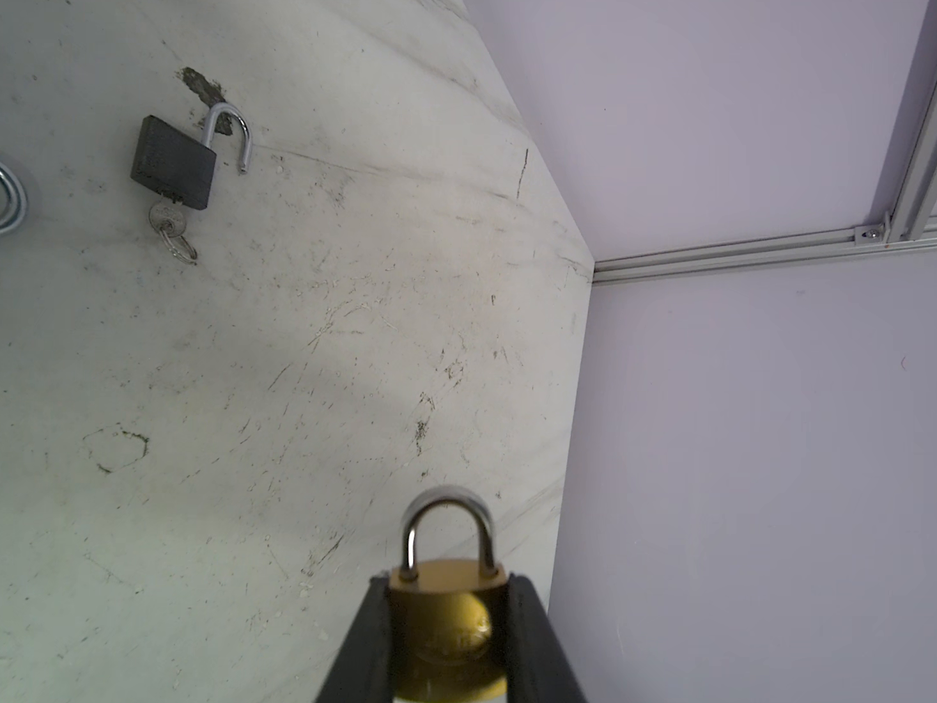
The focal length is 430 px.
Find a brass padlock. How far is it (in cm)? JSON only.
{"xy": [448, 595], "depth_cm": 8.3}
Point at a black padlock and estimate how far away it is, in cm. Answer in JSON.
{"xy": [176, 161], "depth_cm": 20.6}
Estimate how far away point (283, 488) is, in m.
0.264
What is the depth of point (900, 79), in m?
0.415
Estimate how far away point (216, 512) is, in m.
0.231
